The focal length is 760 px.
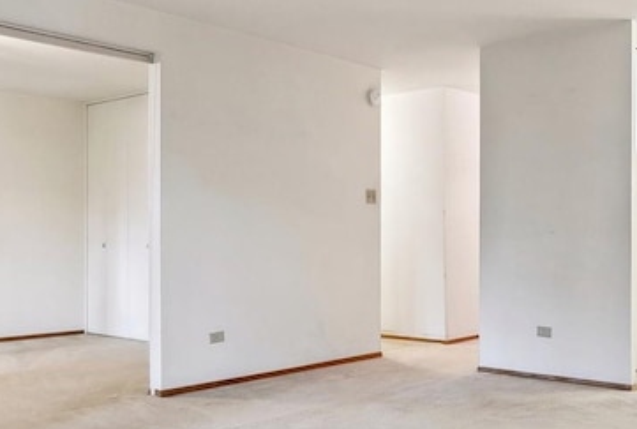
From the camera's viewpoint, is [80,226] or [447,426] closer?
[447,426]

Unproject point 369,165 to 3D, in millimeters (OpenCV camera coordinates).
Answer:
(433, -416, 6353)

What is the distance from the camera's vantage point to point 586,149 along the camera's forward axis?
505cm

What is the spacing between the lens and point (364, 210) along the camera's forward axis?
6277mm

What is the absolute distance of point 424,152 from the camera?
285 inches

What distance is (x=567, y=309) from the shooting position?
512 centimetres

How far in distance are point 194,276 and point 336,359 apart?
1.50m

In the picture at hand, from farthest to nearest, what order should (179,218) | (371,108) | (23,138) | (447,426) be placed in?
(23,138), (371,108), (179,218), (447,426)

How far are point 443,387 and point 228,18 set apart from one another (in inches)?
111

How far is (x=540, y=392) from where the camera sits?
4778 mm

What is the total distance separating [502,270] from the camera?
548 cm

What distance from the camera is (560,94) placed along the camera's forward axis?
5190 mm

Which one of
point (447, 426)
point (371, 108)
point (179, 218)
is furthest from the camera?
point (371, 108)

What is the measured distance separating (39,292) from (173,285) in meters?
3.54

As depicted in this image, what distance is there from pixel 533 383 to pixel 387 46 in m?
2.65

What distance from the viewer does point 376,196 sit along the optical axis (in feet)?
21.0

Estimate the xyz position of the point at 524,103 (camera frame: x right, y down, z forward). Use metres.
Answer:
(1.50, -0.81, 5.38)

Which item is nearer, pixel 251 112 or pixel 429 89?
pixel 251 112

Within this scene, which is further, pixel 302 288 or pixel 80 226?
pixel 80 226

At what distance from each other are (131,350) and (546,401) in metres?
3.80

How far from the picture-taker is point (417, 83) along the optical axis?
698cm

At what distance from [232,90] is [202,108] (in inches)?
11.4

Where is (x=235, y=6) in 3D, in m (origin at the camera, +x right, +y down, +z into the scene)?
(-0.51, -1.29, 4.73)
